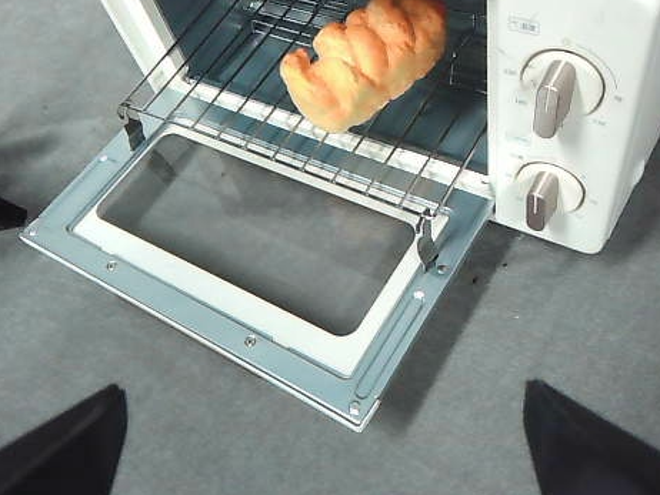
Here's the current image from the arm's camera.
(1) How far do you reckon the door at (256, 253) is from the bread at (363, 56)?
Solution: about 162 mm
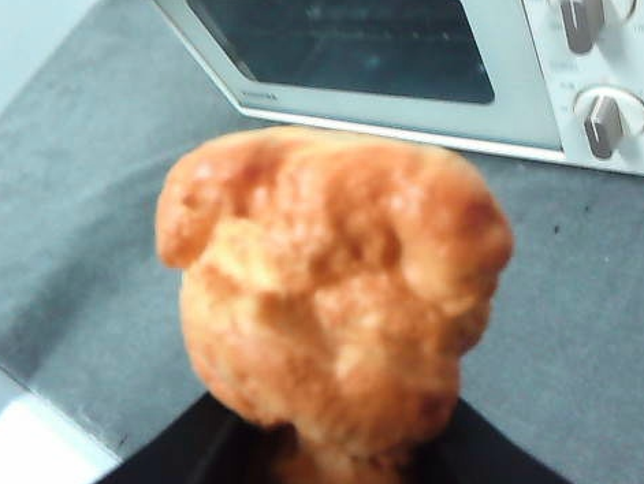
(2) How far do you reckon the point at (517, 62) is from the bread at (335, 286)?
Solution: about 280 mm
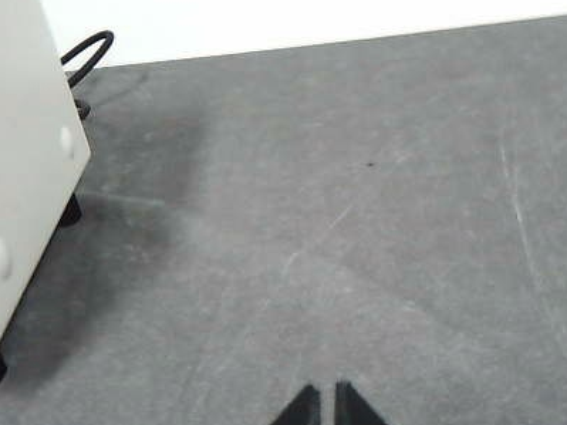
(3) How far do you reckon the point at (152, 360) is from the point at (412, 402)?
Solution: about 122 mm
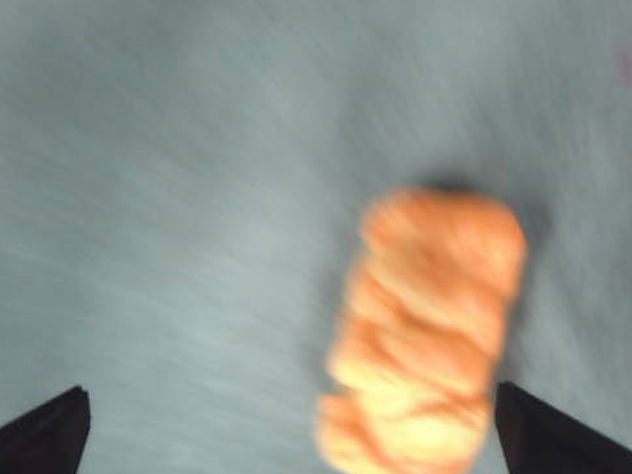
(4) How far do you reckon the bread at (425, 335) is from the point at (458, 273)?
Solution: about 26 mm
